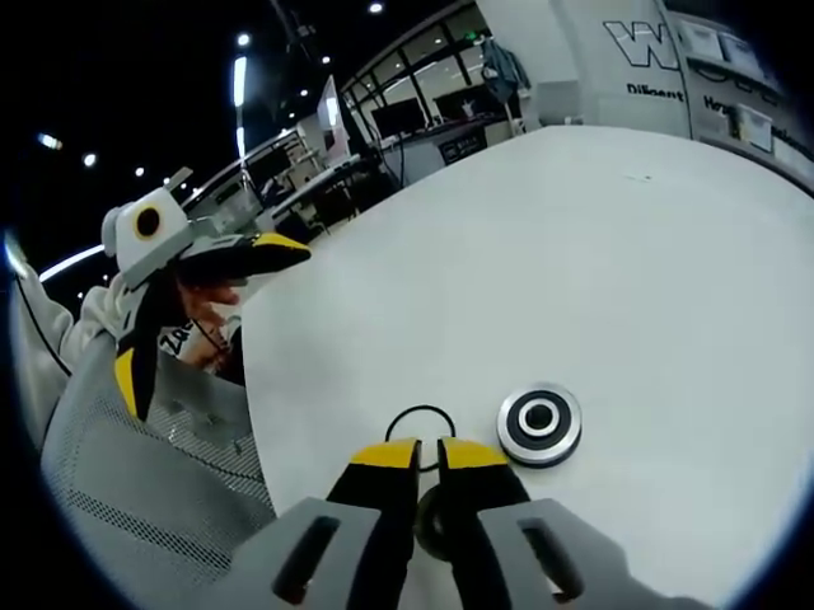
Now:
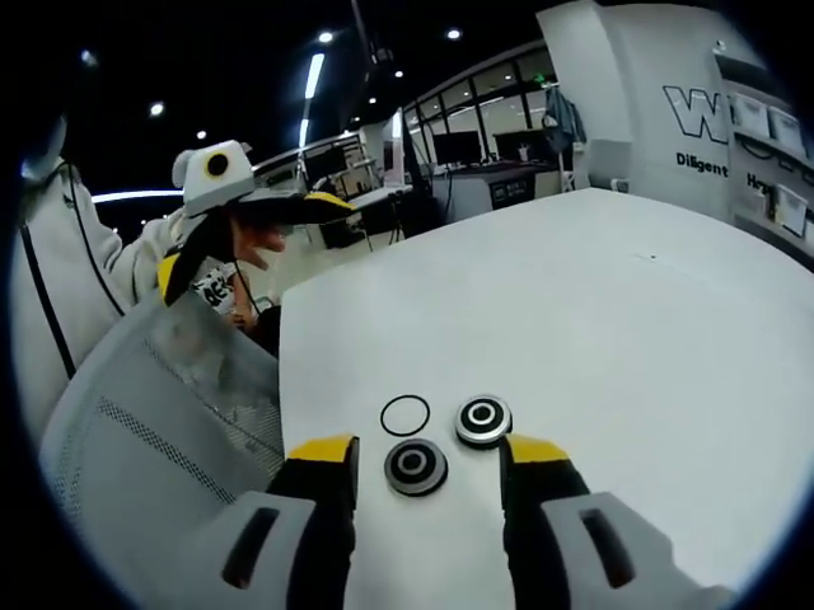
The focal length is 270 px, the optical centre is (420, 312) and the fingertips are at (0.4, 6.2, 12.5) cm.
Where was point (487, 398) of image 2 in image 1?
[539, 389]
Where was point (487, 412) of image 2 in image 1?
[547, 413]
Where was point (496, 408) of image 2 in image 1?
[558, 404]
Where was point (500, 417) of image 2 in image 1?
[567, 417]
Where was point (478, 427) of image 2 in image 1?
[537, 440]
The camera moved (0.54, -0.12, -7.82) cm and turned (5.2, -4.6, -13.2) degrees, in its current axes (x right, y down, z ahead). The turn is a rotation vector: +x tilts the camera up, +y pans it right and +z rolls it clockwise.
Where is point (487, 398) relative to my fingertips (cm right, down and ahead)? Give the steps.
Match in image 1: (539, 389)
Lens distortion: small
With the camera's turn undone = (539, 389) rotated by (-5.2, 4.6, 13.2) degrees = (545, 450)
Parallax in x = 545 - 487 = 58 px
Pixels from centre = 545 - 420 = 125 px
Depth = (focal length * move right - pixels from centre * move ahead) / parallax = (270 * 0.54 - 125 * (-7.82)) / 58 = (145.8 - (-977.5)) / 58 = 1123.3 / 58 = 19.4 cm
Right of the camera ≈ 5.1 cm
Down from the camera ≈ 6.5 cm
Offset = (right, down, depth) - fingertips = (5.1, 6.5, 19.4) - (0.4, 6.2, 12.5) = (4.7, 0.3, 6.9) cm
Between the fingers? no
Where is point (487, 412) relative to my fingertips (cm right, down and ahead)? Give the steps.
Match in image 1: (547, 413)
Lens distortion: significant, but it mostly cancels in the depth
With the camera's turn undone = (547, 413) rotated by (-5.2, 4.6, 13.2) degrees = (549, 478)
Parallax in y = 478 - 412 = 66 px
Pixels from centre = 478 - 312 = 166 px
Depth = (focal length * move down - pixels from centre * move ahead) / parallax = (270 * (-0.12) - 166 * (-7.82)) / 66 = (-32.4 - (-1298.12)) / 66 = 1265.72 / 66 = 19.2 cm
Right of the camera ≈ 5.1 cm
Down from the camera ≈ 7.7 cm
Offset = (right, down, depth) - fingertips = (5.1, 7.7, 19.2) - (0.4, 6.2, 12.5) = (4.7, 1.5, 6.7) cm
Between the fingers? no
